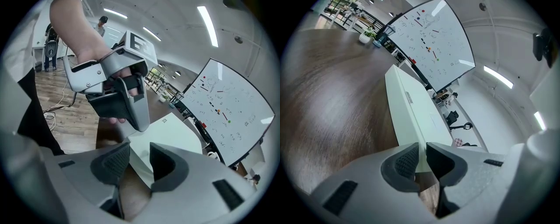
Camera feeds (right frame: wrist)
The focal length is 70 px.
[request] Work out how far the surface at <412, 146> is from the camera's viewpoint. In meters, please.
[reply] around 0.094 meters
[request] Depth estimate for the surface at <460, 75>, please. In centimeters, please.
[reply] around 94.7 centimeters
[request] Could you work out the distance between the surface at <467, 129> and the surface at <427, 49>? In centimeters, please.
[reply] around 160.8 centimeters
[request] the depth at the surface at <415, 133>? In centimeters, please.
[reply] around 12.2 centimeters
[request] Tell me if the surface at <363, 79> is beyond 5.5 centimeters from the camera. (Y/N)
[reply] Y
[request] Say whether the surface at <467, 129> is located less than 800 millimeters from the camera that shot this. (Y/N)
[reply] N
